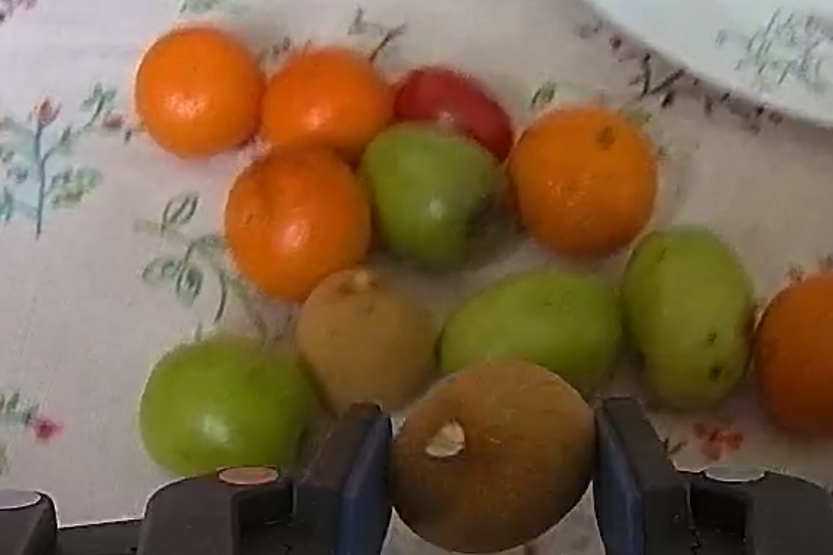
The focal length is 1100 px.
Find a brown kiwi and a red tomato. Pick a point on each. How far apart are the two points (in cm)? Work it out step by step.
Brown kiwi: pixel (496, 450), depth ≈ 13.5 cm
Red tomato: pixel (445, 98), depth ≈ 25.1 cm
Difference in the image plane ≈ 5.2 cm
Depth difference = 25.1 − 13.5 = 11.6 cm
Distance = √(difference in the image plane² + depth difference²) = √(5.2² + 11.6²) = 12.7 cm
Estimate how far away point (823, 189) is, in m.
0.260
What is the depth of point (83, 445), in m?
0.204
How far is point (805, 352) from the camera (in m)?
0.204
